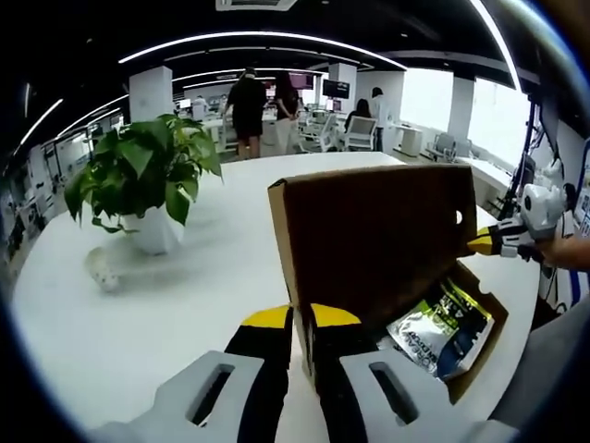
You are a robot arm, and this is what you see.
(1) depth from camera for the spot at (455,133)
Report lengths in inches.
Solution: 127
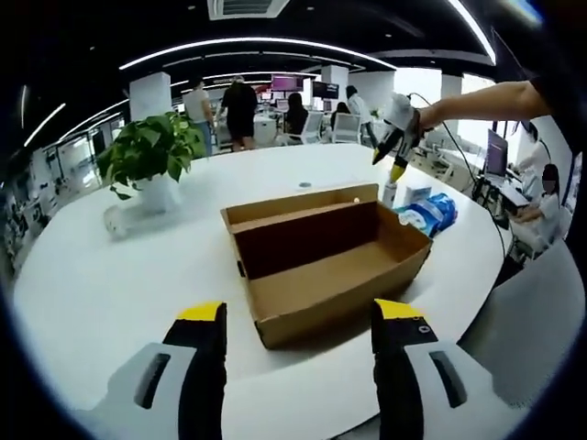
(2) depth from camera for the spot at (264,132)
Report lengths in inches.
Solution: 117
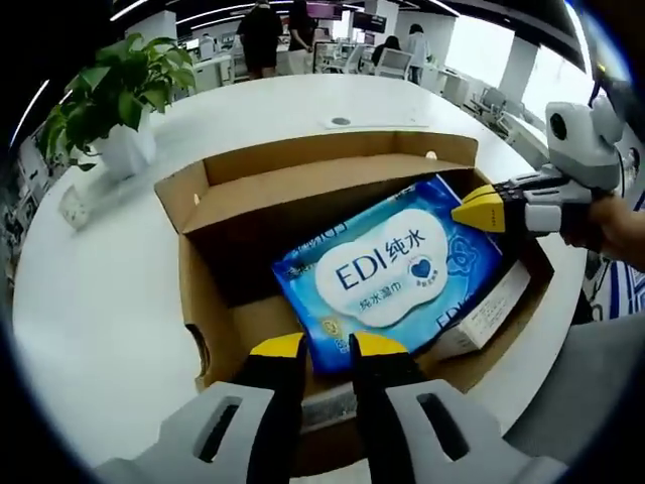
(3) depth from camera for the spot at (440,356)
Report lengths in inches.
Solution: 6
